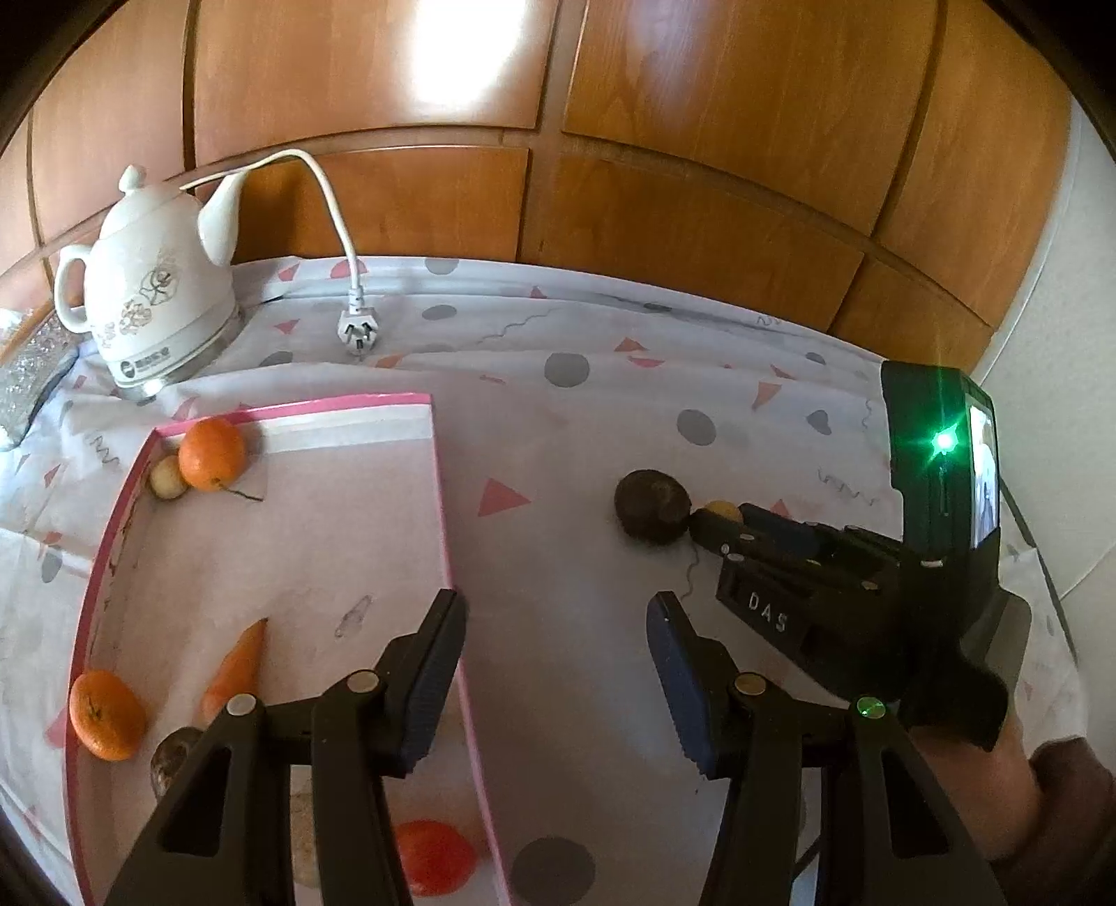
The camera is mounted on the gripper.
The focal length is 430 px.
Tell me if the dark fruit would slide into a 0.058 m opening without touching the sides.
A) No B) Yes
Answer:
B) Yes
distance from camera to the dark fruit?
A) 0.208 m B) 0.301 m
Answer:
A) 0.208 m
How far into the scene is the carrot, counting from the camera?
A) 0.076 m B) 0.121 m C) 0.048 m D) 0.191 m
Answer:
B) 0.121 m
